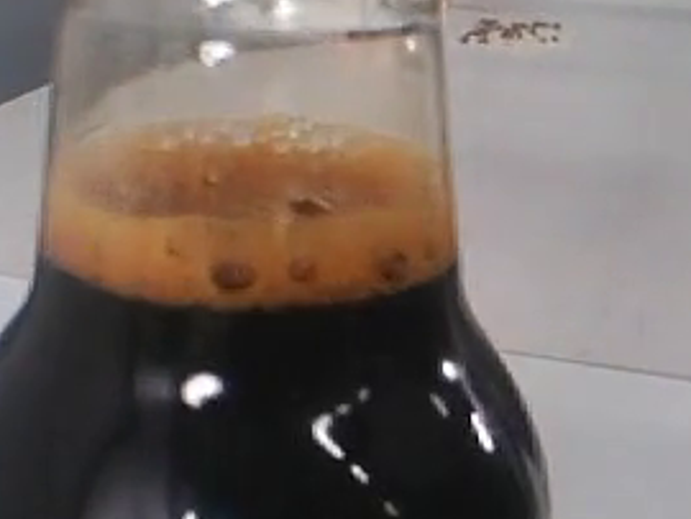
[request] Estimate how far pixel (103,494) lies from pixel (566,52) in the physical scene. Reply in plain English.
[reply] Best guess: 1050 millimetres.
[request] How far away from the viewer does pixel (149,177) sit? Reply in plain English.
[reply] Roughly 98 millimetres.
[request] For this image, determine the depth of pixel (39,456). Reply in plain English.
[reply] Maybe 102 millimetres.
